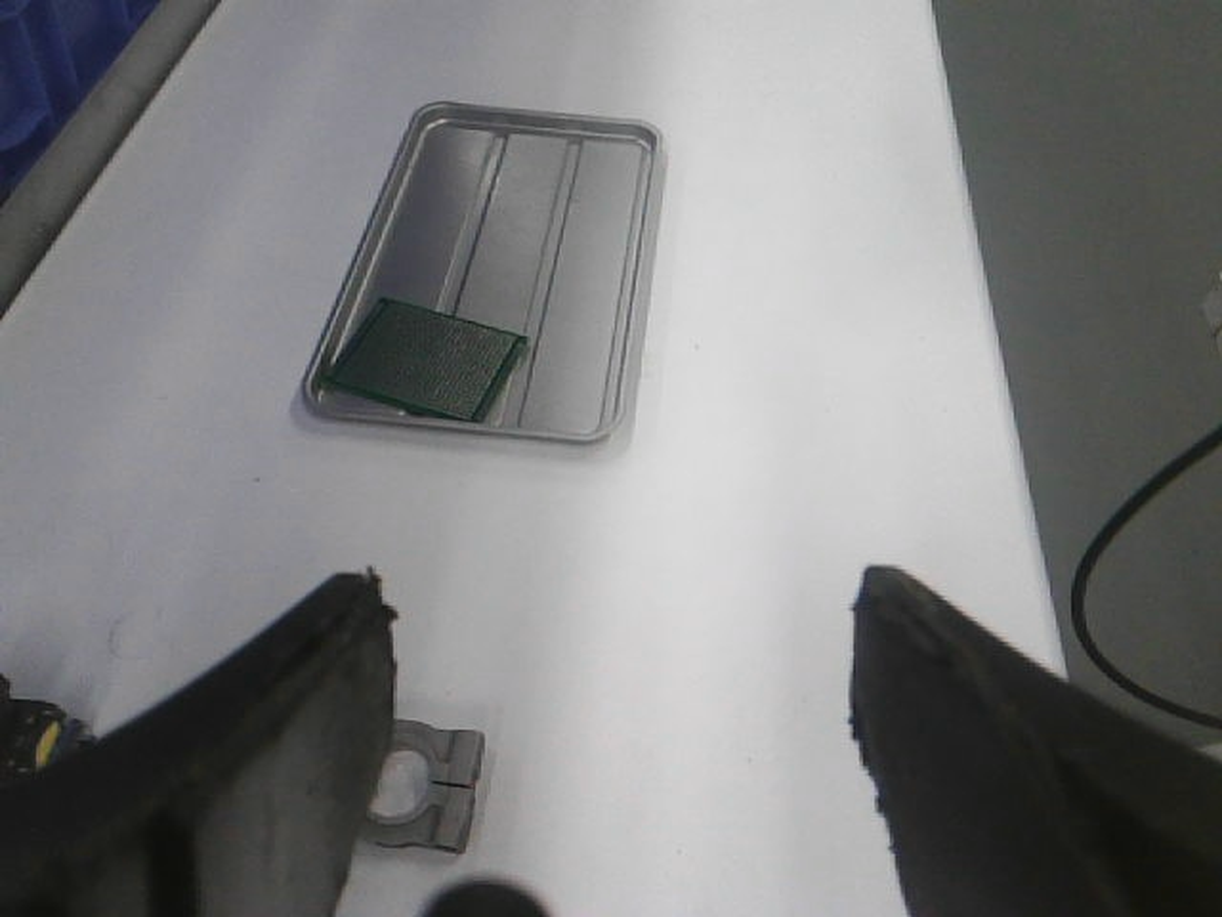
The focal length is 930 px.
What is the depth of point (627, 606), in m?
0.372
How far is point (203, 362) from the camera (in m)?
0.442
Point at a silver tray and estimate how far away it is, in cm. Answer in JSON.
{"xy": [516, 218], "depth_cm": 50.6}
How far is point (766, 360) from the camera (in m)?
0.452
